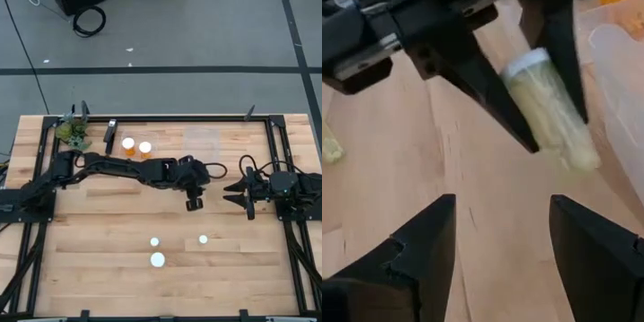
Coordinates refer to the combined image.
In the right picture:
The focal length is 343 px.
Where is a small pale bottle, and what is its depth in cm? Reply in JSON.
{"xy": [550, 105], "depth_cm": 16.4}
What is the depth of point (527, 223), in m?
0.228
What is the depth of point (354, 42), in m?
0.148
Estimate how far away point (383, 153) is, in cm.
34.0
